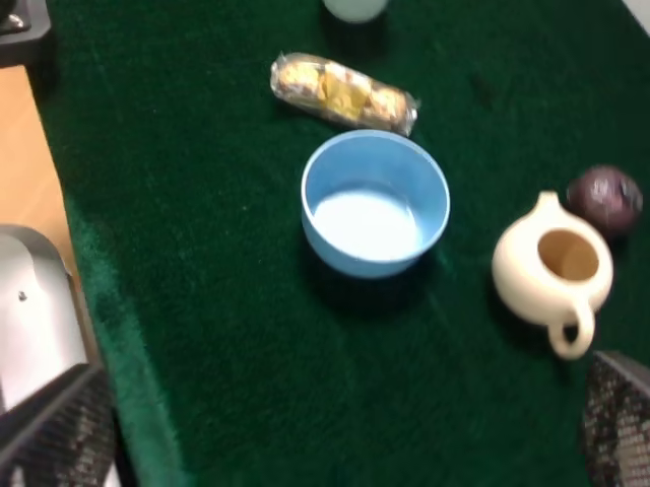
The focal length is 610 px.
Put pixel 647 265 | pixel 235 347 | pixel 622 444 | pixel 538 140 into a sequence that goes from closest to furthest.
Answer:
pixel 622 444
pixel 235 347
pixel 647 265
pixel 538 140

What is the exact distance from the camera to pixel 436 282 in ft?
1.633

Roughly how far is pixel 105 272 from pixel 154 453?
0.140 metres

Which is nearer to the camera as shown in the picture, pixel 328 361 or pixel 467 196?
pixel 328 361

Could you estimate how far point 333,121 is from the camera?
550mm

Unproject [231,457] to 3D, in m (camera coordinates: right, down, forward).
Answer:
(-0.063, 0.143, 0.420)

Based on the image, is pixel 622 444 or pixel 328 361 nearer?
pixel 622 444

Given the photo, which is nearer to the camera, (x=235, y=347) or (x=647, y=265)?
(x=235, y=347)

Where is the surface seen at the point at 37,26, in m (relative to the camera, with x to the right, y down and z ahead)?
(-0.226, -0.174, 0.489)

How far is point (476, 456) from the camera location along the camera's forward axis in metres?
0.440

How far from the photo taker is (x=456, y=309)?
489 millimetres

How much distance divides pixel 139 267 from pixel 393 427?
0.225 metres

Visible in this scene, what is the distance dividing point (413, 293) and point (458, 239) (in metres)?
0.066

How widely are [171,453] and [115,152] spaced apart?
248 mm

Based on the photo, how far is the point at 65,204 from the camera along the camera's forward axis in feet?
1.611

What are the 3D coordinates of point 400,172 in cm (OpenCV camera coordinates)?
(6.5, -6.2, 51.0)

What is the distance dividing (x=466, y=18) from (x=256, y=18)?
0.216 metres

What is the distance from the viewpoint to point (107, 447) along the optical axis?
0.109 m

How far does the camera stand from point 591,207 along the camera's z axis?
494mm

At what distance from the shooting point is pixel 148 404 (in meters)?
0.429

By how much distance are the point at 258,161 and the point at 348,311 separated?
154mm

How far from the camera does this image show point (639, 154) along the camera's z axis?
585mm

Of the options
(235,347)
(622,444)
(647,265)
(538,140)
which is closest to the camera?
(622,444)
